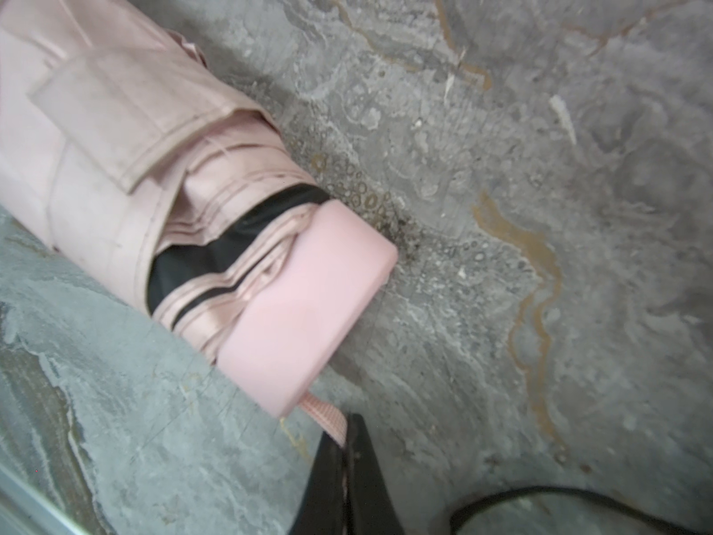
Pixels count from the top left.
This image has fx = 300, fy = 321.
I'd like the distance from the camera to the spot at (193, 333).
7.0 cm.
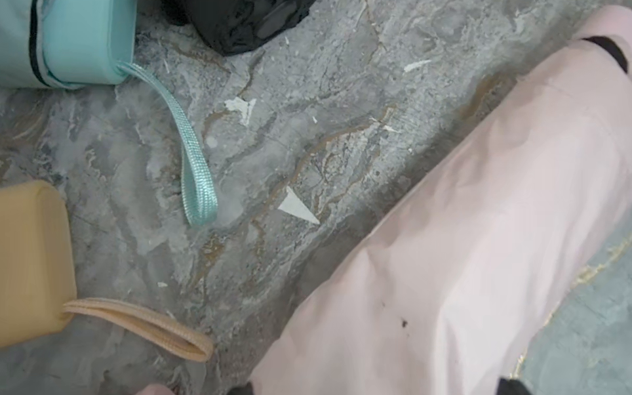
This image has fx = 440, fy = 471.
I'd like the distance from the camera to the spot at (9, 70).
17.7 cm.
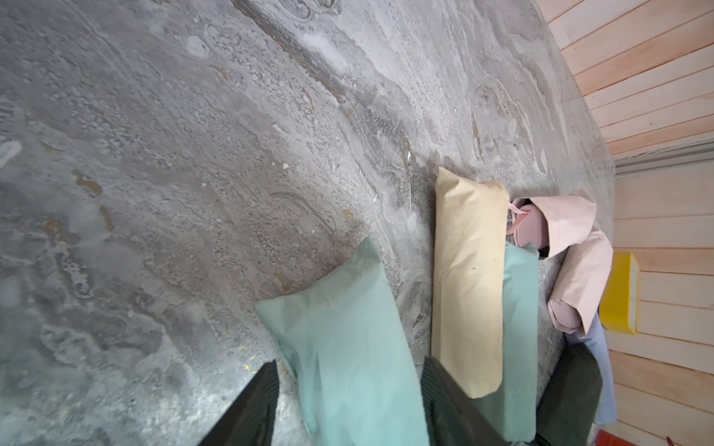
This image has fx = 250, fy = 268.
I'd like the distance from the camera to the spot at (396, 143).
20.6 cm.
